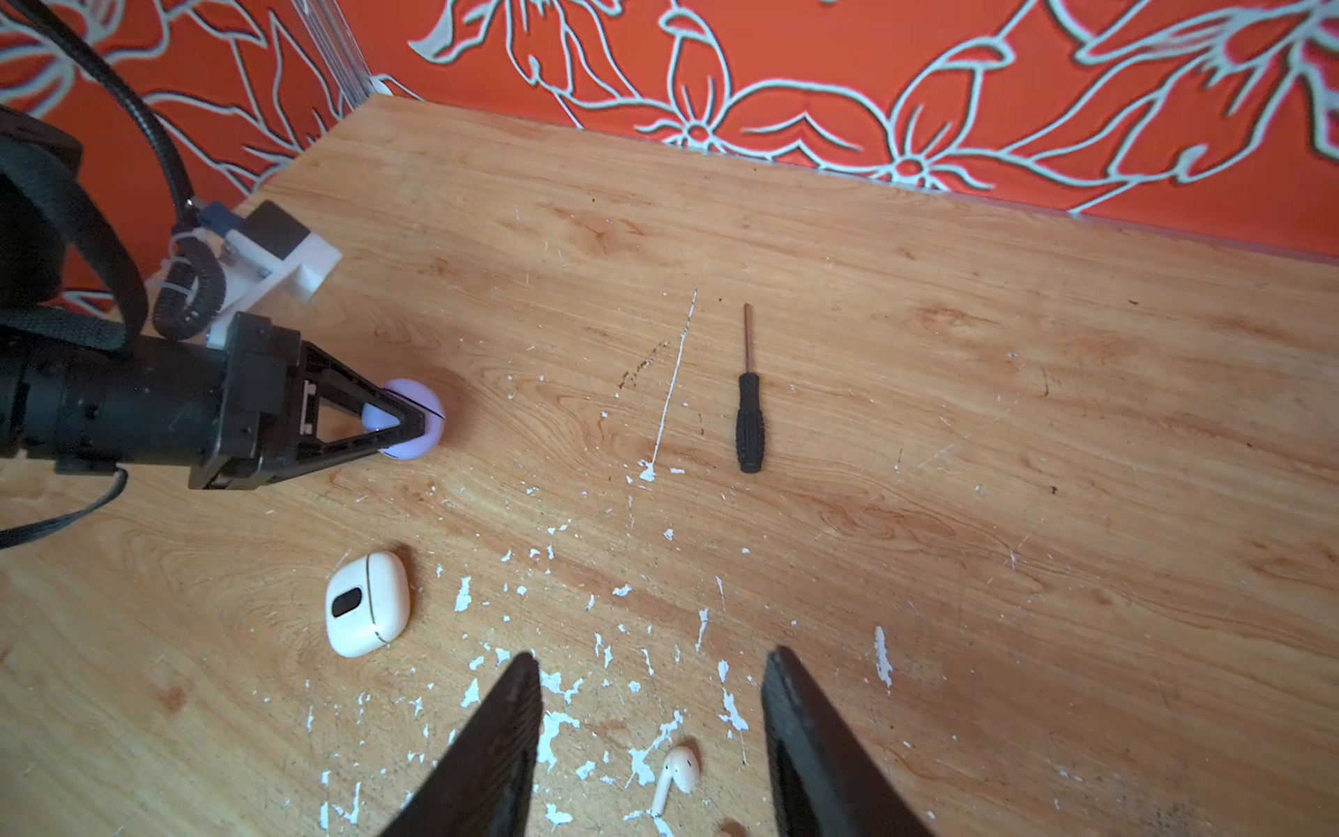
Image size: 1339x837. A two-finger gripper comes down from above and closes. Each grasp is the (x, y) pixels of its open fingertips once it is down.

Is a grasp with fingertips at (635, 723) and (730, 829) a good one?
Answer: Yes

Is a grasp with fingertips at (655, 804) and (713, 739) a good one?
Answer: Yes

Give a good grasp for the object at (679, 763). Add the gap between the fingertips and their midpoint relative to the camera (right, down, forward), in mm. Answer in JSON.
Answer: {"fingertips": [[660, 796], [705, 742]], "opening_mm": 33, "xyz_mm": [16, 179, 245]}

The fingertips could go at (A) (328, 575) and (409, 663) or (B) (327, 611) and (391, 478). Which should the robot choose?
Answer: A

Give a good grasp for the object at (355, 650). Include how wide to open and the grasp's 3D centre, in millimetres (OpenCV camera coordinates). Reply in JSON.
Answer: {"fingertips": [[374, 679], [381, 541]], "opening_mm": 80, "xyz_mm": [-174, 118, 295]}

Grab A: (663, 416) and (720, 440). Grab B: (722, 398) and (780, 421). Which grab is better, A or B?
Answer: B

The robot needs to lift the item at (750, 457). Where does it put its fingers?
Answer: [[720, 423], [776, 427]]

